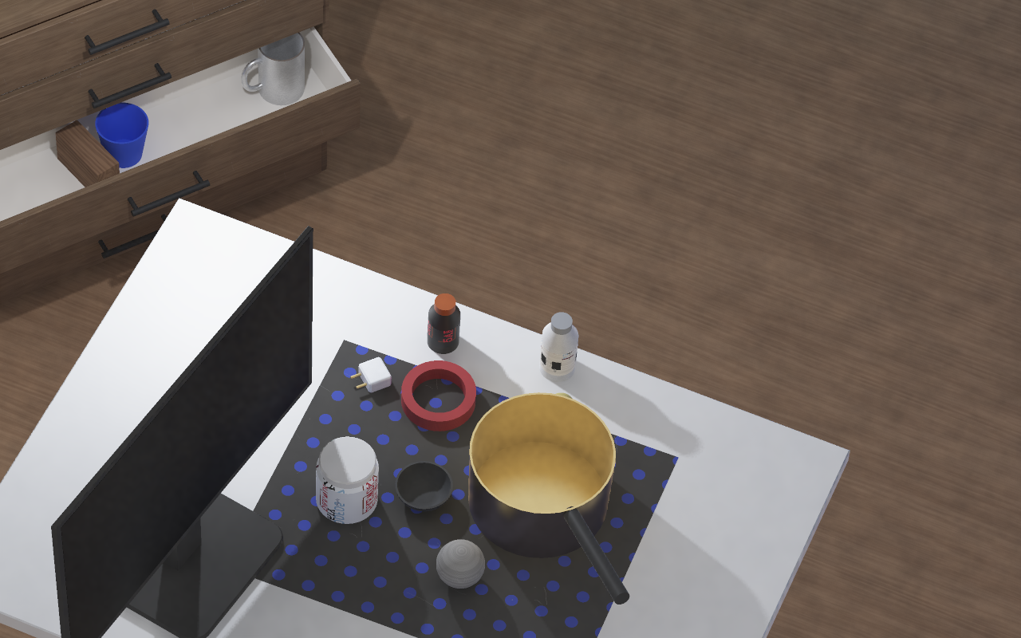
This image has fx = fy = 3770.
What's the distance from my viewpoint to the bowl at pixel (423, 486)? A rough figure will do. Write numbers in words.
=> Seventeen feet
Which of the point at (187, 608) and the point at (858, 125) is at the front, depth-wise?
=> The point at (187, 608)
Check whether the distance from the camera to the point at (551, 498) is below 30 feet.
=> Yes
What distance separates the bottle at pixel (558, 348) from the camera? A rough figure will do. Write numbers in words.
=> Seventeen feet
